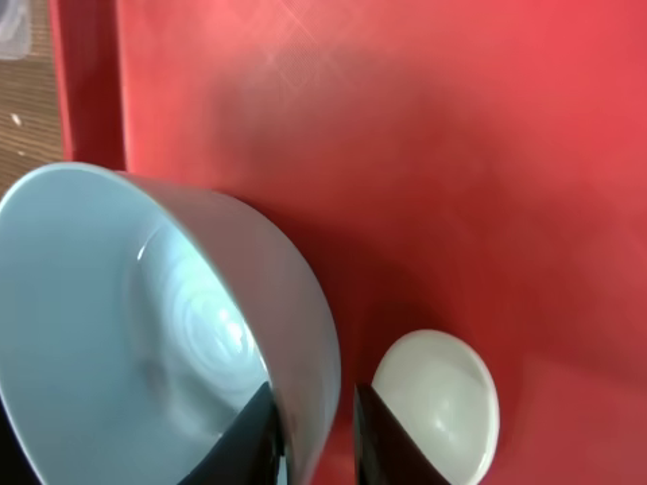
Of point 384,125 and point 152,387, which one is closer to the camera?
point 384,125

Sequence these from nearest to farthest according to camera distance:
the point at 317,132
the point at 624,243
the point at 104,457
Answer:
the point at 624,243 < the point at 317,132 < the point at 104,457

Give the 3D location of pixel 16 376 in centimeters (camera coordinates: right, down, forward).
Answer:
(-10.0, 4.4, 14.0)

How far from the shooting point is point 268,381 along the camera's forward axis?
8.3 centimetres

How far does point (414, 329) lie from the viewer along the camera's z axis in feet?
0.386

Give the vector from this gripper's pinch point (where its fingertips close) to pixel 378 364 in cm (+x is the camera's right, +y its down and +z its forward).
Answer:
(1.8, 0.0, 3.0)

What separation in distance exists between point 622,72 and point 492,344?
0.065m

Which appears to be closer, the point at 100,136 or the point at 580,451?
the point at 580,451

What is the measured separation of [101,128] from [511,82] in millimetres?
135

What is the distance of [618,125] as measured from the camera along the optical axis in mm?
88

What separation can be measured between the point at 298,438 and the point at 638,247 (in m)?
0.079

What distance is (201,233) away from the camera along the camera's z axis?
91 mm

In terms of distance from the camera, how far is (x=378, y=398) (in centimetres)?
8.2

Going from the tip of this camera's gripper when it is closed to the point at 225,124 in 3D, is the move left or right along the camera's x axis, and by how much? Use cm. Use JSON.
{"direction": "left", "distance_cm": 2.8}

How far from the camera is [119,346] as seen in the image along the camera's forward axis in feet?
0.527

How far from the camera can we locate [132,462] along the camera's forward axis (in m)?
0.149

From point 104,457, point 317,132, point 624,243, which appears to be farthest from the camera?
point 104,457

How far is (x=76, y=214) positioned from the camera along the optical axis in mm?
130

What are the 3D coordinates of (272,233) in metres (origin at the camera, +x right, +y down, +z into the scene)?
(-0.014, -0.002, 0.123)

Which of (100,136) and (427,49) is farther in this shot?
(100,136)

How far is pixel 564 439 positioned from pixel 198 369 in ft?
0.382

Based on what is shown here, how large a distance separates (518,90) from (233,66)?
0.260 ft

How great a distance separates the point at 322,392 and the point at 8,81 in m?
0.196

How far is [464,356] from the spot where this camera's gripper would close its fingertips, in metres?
0.039

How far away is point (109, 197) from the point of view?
0.129m

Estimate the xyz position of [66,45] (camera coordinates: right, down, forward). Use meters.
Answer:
(-0.087, -0.067, 0.145)

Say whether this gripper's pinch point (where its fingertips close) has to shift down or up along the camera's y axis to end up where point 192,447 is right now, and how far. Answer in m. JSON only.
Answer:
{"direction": "down", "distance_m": 0.041}
